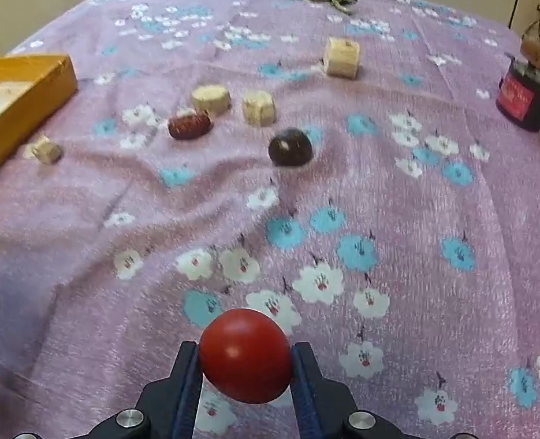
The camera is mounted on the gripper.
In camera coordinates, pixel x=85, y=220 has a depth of 19.8 centimeters.
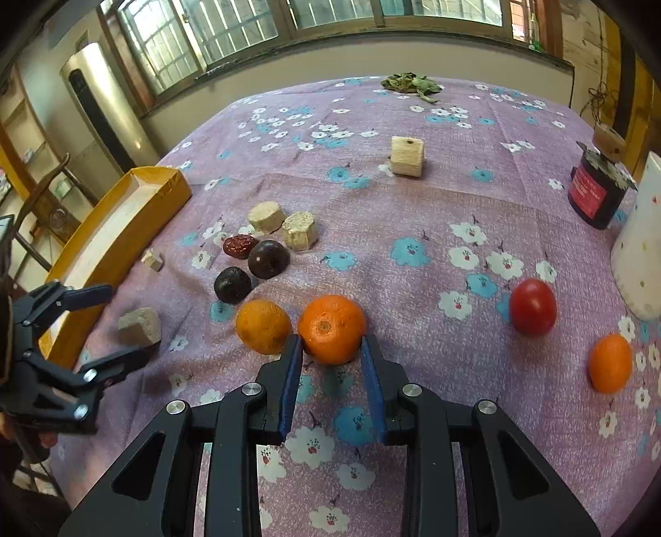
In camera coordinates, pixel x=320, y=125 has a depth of 31.0 centimeters.
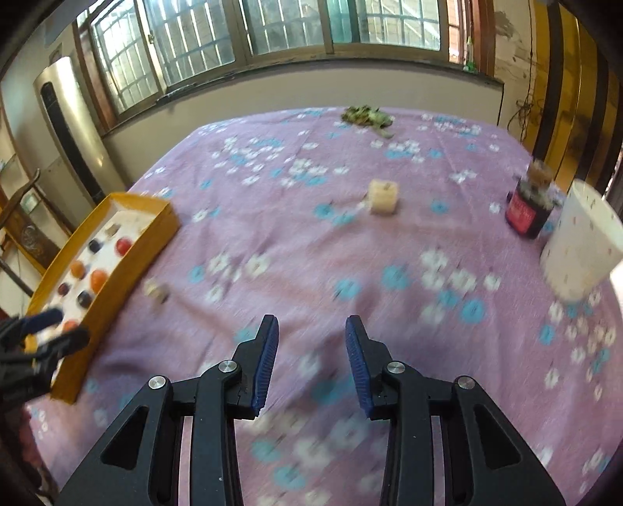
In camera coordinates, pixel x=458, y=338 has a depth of 15.6 centimeters.
